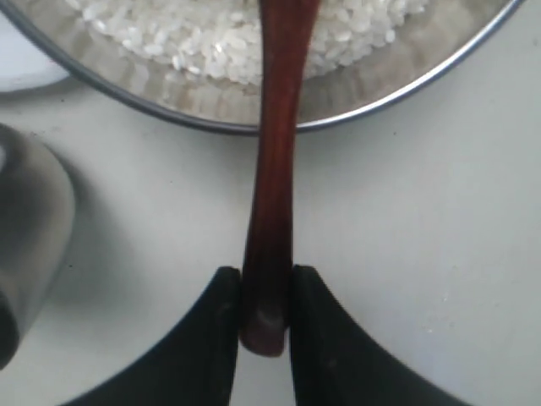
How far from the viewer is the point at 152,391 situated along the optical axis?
62 millimetres

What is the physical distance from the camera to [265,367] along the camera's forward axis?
0.281 m

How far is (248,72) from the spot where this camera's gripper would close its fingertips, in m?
0.065

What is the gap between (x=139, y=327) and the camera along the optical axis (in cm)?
24.4

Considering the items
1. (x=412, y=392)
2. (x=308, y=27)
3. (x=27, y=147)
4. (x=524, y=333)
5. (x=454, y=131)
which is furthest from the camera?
(x=524, y=333)

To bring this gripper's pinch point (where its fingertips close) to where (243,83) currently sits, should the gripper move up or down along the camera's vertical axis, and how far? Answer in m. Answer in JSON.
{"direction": "up", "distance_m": 0.062}

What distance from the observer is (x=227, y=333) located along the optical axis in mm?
85

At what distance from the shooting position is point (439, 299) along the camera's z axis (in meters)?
0.262

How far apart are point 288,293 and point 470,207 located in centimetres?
15.2

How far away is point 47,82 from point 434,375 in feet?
1.030

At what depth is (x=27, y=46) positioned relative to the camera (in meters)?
0.144

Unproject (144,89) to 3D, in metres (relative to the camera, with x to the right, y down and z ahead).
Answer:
(-0.031, -0.024, 0.105)

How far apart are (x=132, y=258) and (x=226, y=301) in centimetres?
13.5

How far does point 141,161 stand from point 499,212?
18.7 centimetres

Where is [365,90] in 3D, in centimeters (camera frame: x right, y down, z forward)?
(2.6, -2.6, 11.4)

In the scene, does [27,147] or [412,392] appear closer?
[412,392]

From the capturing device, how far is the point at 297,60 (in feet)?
0.303

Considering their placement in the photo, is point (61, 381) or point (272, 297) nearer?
point (272, 297)

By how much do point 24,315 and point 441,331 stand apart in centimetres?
25.2

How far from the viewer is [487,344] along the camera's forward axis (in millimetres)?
298

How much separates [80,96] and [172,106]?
0.078m

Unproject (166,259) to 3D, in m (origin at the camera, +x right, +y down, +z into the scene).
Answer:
(-0.054, 0.038, 0.217)

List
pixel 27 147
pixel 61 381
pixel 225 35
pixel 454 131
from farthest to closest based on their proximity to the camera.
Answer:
pixel 61 381
pixel 454 131
pixel 27 147
pixel 225 35

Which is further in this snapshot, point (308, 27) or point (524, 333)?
point (524, 333)

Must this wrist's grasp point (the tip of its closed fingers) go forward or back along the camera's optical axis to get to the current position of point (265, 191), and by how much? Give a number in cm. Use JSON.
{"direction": "back", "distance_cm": 1.9}

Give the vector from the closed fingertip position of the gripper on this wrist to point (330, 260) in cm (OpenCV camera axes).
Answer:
(3.5, 1.0, 11.2)

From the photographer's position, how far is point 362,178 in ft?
0.666
